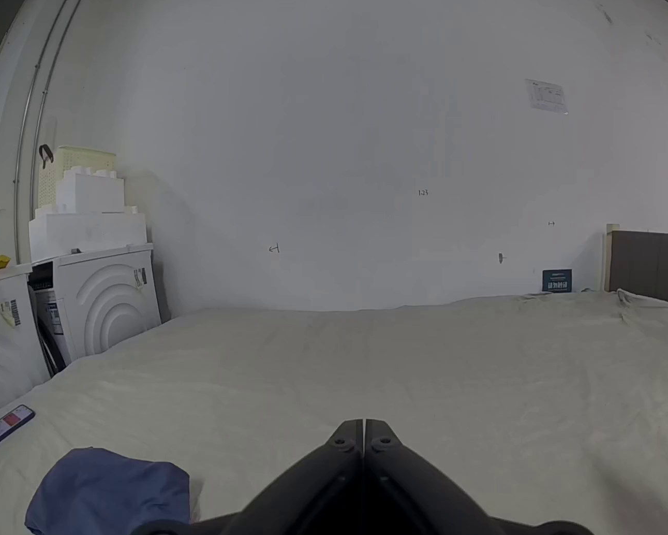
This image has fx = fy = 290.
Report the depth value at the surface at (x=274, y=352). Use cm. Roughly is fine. 74 centimetres
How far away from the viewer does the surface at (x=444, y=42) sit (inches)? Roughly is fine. 42 inches
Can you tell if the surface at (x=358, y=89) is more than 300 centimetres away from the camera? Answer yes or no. No
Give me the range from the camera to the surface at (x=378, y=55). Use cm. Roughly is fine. 111 centimetres
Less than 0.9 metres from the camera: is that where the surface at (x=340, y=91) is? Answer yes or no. No
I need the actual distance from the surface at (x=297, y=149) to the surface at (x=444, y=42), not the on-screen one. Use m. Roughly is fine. 0.87 metres
